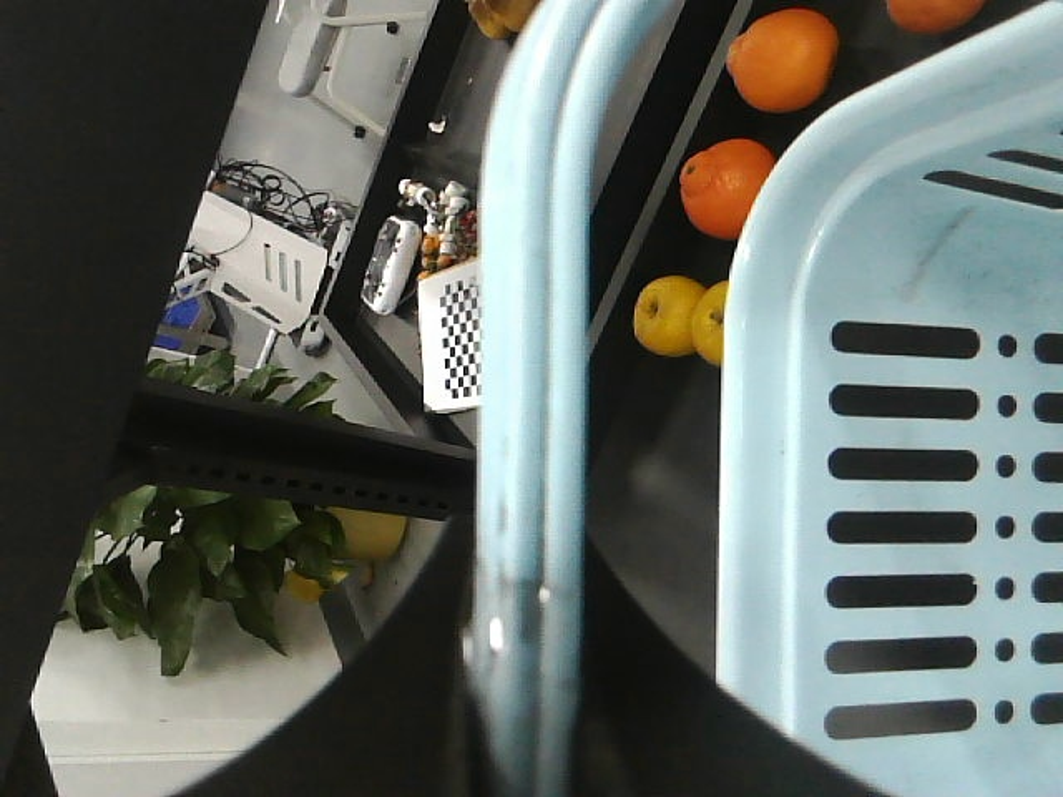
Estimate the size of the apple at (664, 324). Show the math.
True size ~ 7.7 cm
Endpoints: (659, 355), (673, 276)
Size in the image = sqrt((673 - 659)**2 + (355 - 276)**2) = 80 px
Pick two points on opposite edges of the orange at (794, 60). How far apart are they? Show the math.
True size ~ 9.1 cm
Endpoints: (728, 60), (834, 60)
Size in the image = 834 - 728 = 106 px
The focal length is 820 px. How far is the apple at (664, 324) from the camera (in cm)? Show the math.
Depth = focal length * true size / size in the image = 820 * 7.7 / 80 = 78.9 cm
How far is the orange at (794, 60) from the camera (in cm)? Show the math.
Depth = focal length * true size / size in the image = 820 * 9.1 / 106 = 70.4 cm
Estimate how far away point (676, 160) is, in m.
0.819
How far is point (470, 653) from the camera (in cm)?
8.2
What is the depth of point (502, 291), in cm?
8.5
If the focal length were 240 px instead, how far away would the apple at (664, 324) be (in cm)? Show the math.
Depth = focal length * true size / size in the image = 240 * 7.7 / 80 = 23.1 cm
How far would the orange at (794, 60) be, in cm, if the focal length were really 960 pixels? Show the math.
Depth = focal length * true size / size in the image = 960 * 9.1 / 106 = 82.4 cm
